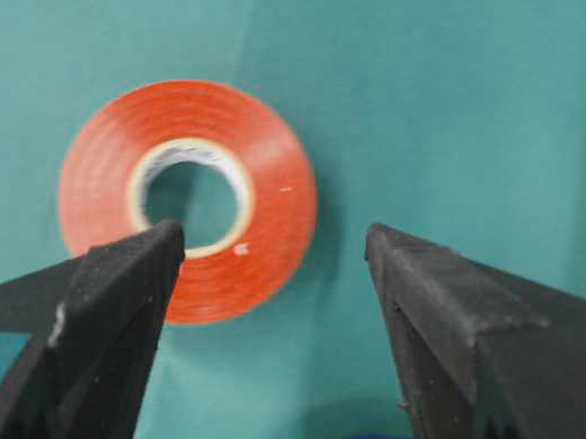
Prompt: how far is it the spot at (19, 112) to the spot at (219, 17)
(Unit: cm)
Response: 7.2 cm

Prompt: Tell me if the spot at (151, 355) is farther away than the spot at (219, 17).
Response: no

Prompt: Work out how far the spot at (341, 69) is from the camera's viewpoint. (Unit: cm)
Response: 24.8 cm

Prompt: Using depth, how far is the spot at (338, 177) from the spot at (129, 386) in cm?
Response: 13.2 cm

